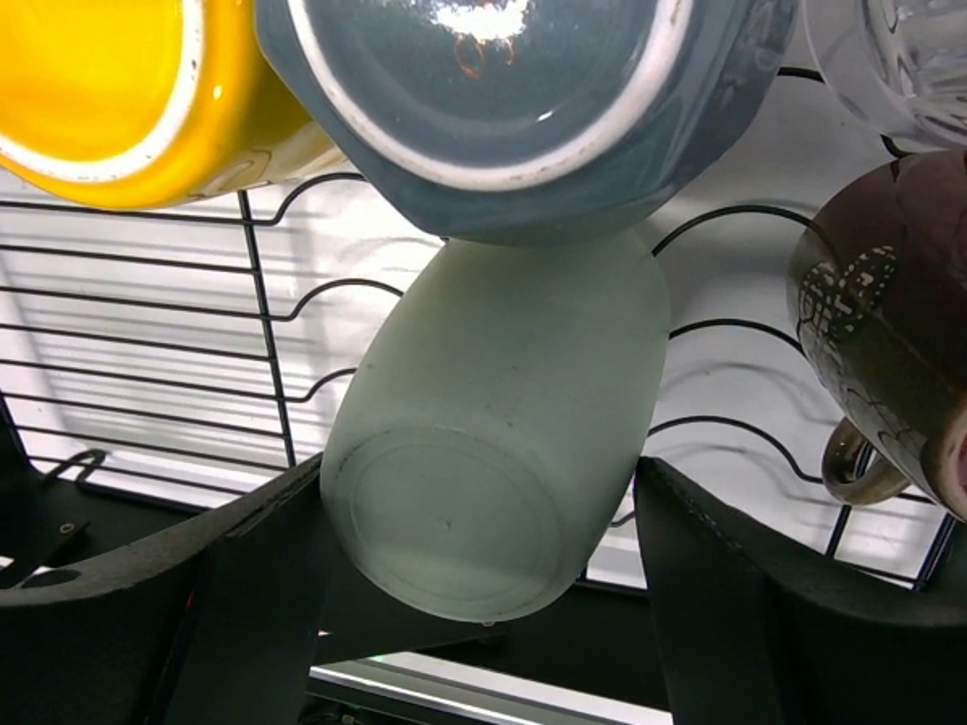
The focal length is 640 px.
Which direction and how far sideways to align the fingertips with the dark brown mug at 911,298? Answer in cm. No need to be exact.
right by 8
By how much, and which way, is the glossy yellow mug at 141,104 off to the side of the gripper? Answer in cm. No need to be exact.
left by 6
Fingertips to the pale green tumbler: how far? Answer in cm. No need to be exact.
4
